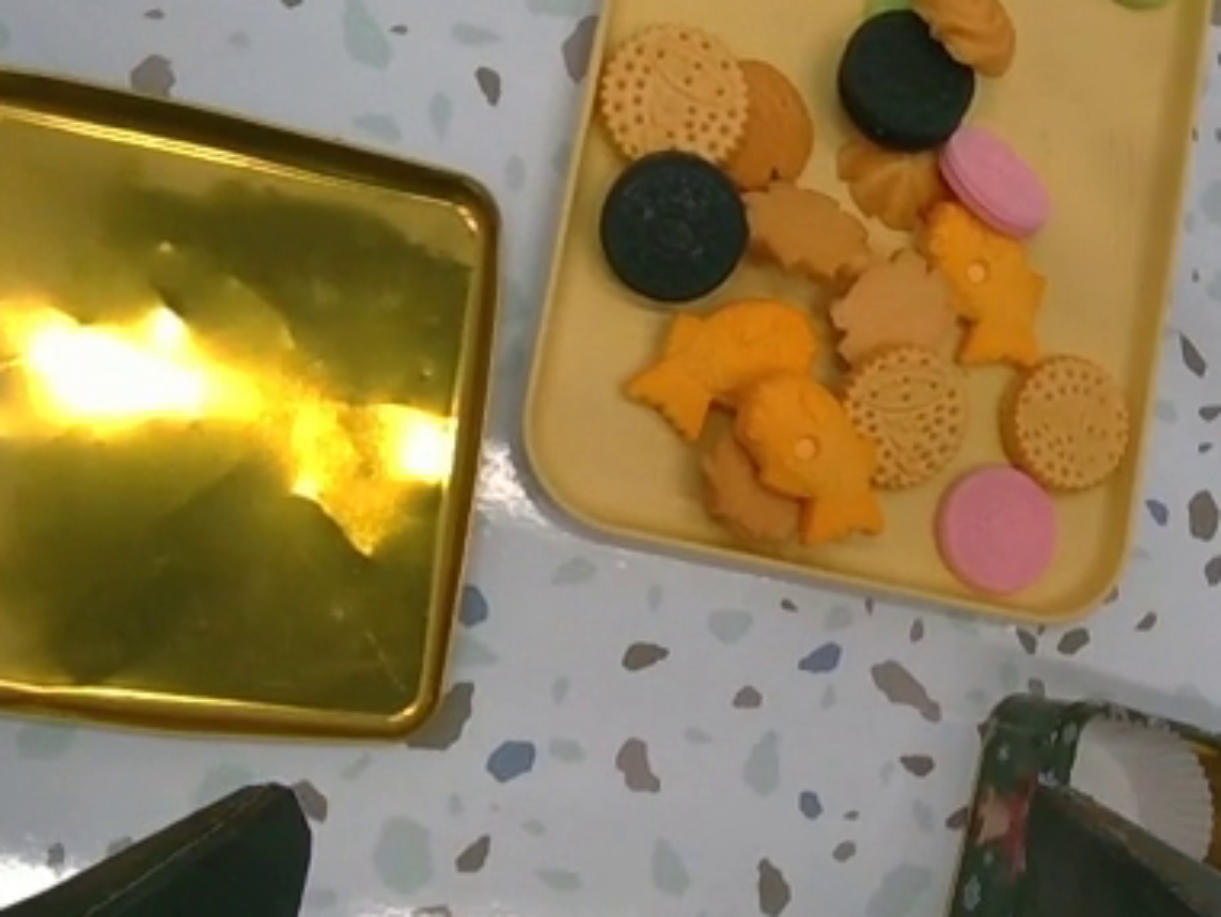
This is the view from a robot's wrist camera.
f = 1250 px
Tell me the width of the black cookie at column 905, row 91 in the real world. I need it in mm.
45
Can you estimate how far the black cookie at column 905, row 91 is from the yellow tray at column 136, row 463? I need it in mm.
267
What's the range from the camera to the orange fish-shaped cookie at column 754, row 341? I need it in mm.
397
